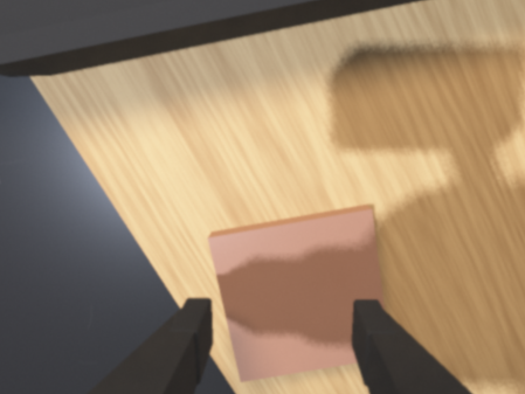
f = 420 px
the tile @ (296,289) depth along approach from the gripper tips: 2.1 cm
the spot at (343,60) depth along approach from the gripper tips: 3.0 cm
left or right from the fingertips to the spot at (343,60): right
